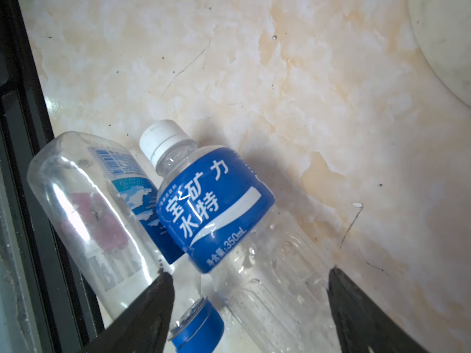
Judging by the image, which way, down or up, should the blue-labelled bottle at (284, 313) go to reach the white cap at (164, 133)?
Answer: up
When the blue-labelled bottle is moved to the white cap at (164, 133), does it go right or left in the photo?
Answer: left
